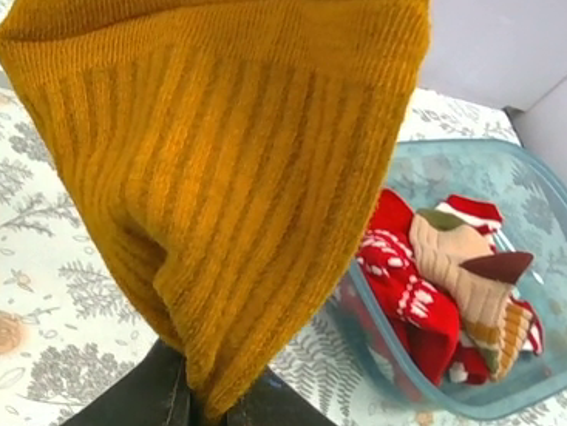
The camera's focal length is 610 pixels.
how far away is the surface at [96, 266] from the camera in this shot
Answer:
about 43 centimetres
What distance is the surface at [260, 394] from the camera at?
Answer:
about 9 centimetres
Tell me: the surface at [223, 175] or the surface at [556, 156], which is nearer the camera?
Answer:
the surface at [223, 175]
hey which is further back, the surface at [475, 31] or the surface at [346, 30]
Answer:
the surface at [475, 31]
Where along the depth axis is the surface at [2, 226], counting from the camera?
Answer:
about 41 centimetres
